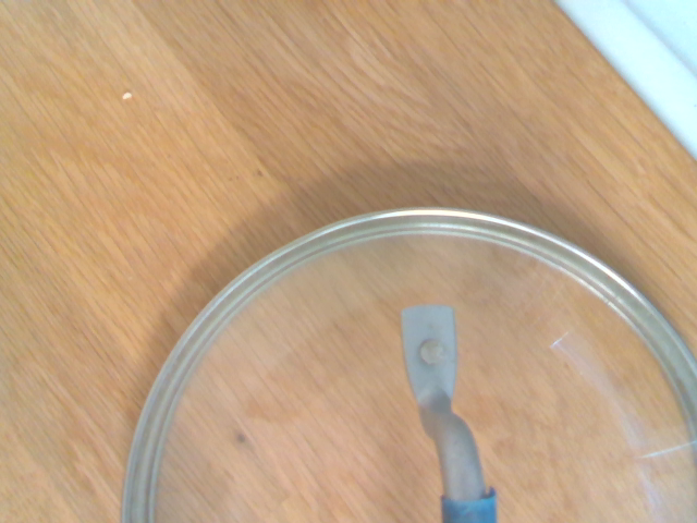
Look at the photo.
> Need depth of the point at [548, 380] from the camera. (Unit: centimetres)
~19.2 centimetres
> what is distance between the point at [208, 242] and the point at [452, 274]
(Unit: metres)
~0.074 metres
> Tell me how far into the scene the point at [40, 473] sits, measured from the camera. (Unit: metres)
~0.190 metres
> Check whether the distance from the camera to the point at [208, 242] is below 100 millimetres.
no
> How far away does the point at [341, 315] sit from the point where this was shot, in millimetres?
~195 millimetres
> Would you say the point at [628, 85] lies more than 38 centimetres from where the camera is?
no
